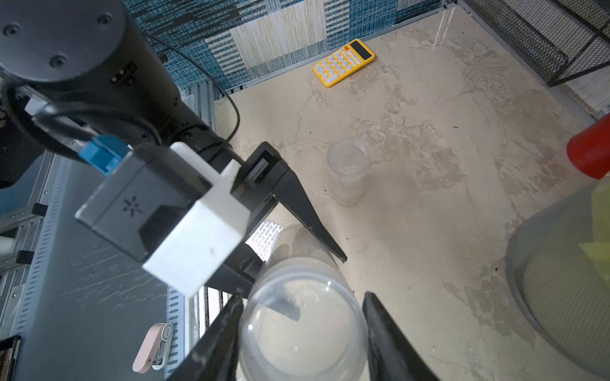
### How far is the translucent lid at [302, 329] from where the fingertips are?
Looks like 1.1 cm.

